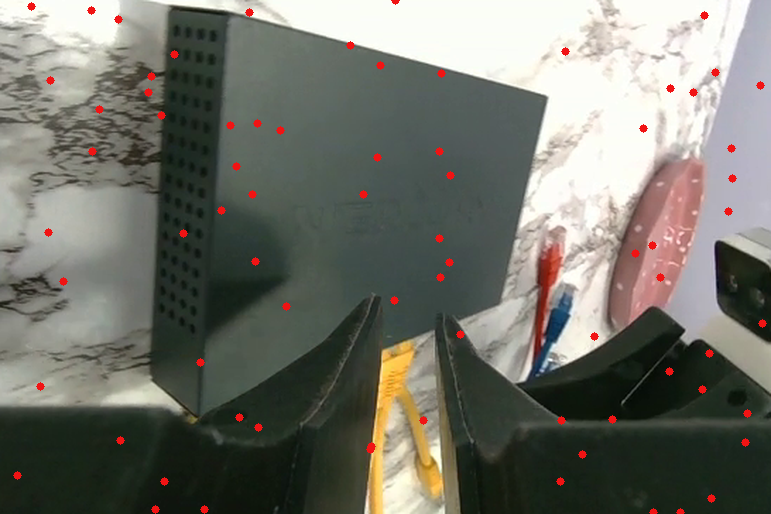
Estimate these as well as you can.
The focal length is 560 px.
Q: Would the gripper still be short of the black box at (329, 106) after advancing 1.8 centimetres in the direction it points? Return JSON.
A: {"result": true}
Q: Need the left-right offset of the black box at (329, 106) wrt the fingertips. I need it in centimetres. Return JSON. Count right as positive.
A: {"right_cm": -2.0}
